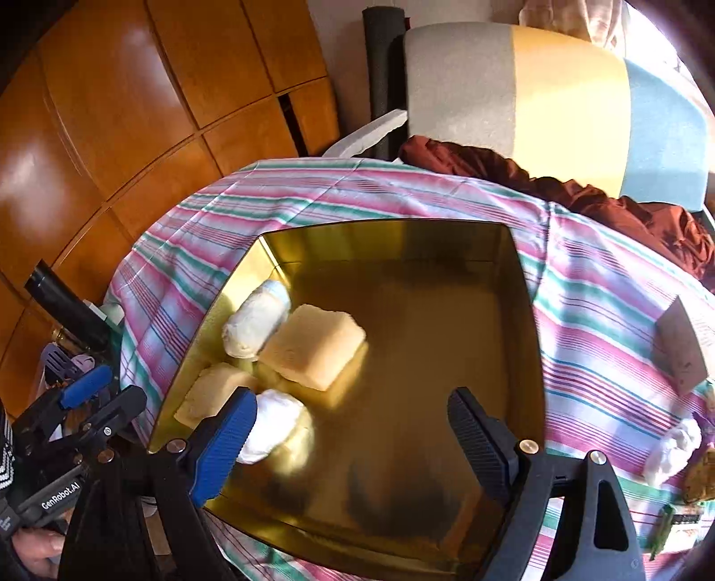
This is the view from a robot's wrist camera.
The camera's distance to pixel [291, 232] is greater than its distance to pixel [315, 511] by 13 centimetres.
